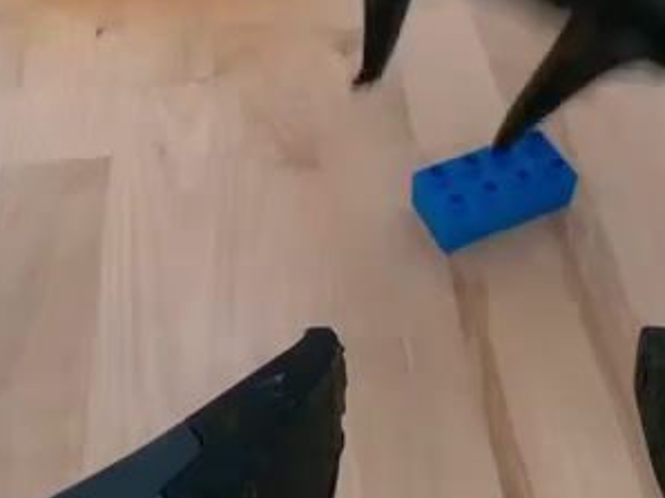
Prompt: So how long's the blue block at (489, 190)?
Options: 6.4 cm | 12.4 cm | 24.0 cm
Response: 6.4 cm

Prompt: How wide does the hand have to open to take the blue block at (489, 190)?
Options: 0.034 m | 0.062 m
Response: 0.034 m

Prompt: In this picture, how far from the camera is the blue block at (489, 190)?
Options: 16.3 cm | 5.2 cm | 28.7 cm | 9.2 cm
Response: 28.7 cm

